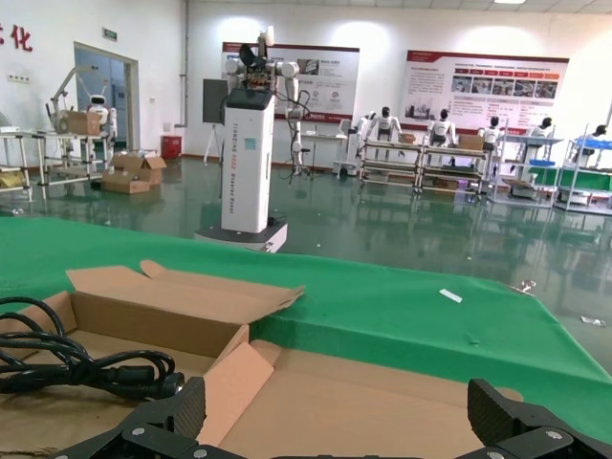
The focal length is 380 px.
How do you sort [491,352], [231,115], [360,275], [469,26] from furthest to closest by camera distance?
[469,26]
[231,115]
[360,275]
[491,352]

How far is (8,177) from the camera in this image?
3774 mm

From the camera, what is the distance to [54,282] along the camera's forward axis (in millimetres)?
603

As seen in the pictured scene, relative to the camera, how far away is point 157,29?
628.7cm

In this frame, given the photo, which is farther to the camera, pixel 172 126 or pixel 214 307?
pixel 172 126

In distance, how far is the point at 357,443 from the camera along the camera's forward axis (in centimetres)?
33.2

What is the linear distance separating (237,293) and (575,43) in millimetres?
7295

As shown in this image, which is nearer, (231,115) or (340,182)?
(231,115)

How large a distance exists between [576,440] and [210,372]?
0.946ft

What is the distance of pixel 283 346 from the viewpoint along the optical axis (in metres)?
0.50

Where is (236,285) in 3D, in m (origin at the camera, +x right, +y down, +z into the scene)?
(-0.125, 0.094, 0.655)

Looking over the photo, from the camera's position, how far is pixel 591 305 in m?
2.62

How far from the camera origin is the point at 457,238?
12.690ft

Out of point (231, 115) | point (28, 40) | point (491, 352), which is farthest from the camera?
point (28, 40)

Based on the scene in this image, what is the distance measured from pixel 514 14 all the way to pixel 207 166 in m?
5.58

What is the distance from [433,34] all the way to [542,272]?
457.8 cm

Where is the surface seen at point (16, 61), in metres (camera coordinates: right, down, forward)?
(-3.508, -2.050, 4.462)

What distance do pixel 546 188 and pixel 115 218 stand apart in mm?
5889

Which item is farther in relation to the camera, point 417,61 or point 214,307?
point 417,61

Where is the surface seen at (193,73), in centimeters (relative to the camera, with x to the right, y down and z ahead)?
(-209.1, -290.2, 681.0)

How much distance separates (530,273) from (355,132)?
3.97 meters

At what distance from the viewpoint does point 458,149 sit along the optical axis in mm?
5776

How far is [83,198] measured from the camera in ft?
14.04
